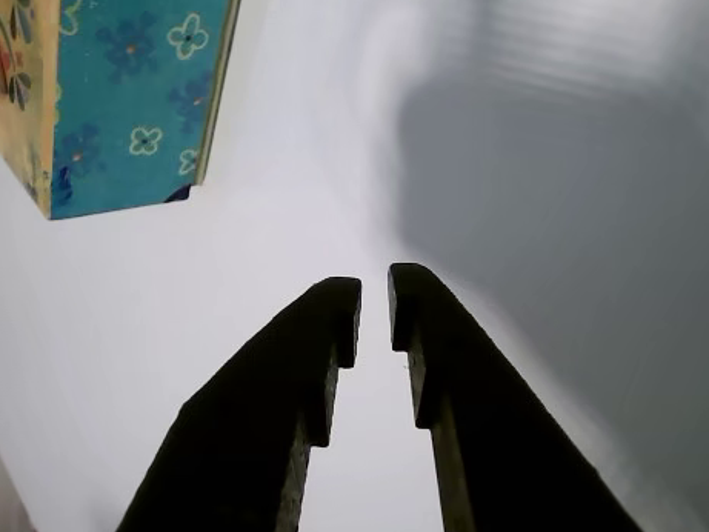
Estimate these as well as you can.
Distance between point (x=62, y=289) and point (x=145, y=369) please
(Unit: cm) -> That's roughly 7.3 centimetres.
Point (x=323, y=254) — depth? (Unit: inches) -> It's 7.9 inches away.
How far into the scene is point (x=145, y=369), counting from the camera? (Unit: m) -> 0.281 metres.
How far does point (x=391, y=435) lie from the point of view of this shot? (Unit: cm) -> Its depth is about 19.4 centimetres.
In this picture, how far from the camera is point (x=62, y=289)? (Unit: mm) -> Around 329 millimetres.
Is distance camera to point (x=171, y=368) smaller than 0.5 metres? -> yes
